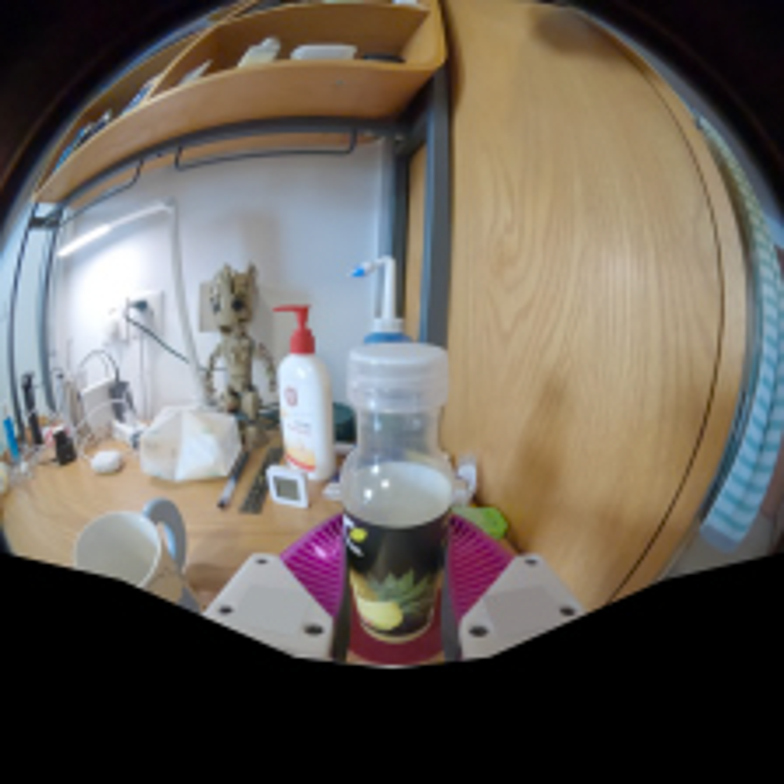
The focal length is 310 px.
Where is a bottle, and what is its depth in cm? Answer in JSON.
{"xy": [397, 484], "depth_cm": 9.9}
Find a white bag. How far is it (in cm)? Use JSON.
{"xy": [183, 442], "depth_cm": 30.6}
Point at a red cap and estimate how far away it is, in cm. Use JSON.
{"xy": [302, 341], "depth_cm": 30.7}
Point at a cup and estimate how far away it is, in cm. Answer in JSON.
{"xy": [159, 533], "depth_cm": 13.0}
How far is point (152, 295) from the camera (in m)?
0.412
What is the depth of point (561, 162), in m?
0.153
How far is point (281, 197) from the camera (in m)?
0.444
